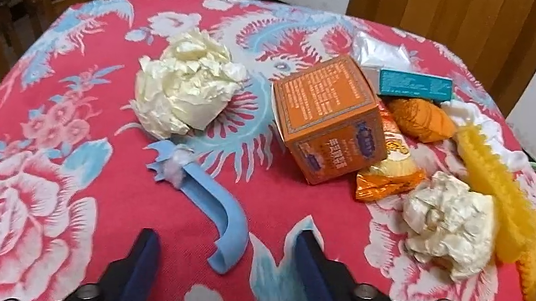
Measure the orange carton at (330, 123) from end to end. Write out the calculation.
Actual span ≈ 6.0 cm
Opposite edges: (309, 67), (350, 172)
Span in pixels = √((350 − 309)² + (172 − 67)²) = 113 px
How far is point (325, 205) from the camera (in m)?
0.154
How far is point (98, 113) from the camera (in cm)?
18.7
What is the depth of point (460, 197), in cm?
11.1
